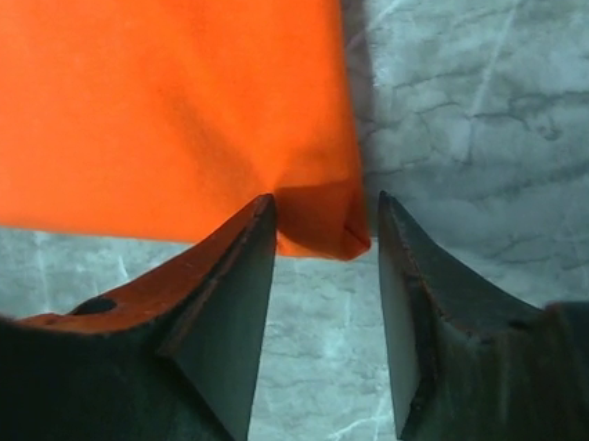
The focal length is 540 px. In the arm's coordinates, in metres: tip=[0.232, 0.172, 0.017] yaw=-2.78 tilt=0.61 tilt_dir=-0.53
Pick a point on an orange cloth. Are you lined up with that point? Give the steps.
Orange cloth: at (116, 42)
Going straight down, the gripper lands at: (324, 209)
Error right in the image ≈ -0.063 m
Error up in the image ≈ 0.041 m
Image right, in the arm's axes = (cos(yaw), sin(yaw)) = (cos(-2.78), sin(-2.78)) = (-0.935, -0.354)
Image up, in the arm's axes = (-sin(yaw), cos(yaw)) = (0.354, -0.935)
Move = error right × image right + error up × image up = -0.063 × (-0.935, -0.354) + 0.041 × (0.354, -0.935) = (0.073, -0.016) m
Goal = tip + move = (0.232, 0.172) + (0.073, -0.016) = (0.305, 0.156) m
Distance to move = √(0.073² + (-0.016)²) = 0.075 m
Lined up (within 0.02 m)? 0.075 ≥ 0.02, so no
